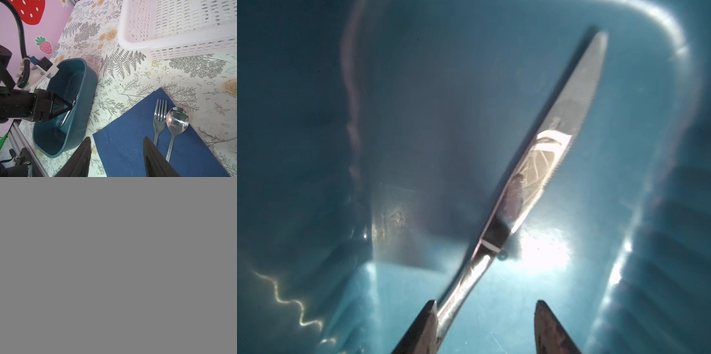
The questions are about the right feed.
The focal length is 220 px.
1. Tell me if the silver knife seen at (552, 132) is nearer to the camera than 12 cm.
Yes.
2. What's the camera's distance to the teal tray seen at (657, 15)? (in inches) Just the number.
3.1
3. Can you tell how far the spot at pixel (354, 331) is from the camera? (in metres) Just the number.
0.104
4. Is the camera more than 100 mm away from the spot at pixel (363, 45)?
No.
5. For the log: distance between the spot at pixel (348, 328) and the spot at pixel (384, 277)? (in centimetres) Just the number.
2.4
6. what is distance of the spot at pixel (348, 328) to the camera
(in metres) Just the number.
0.100
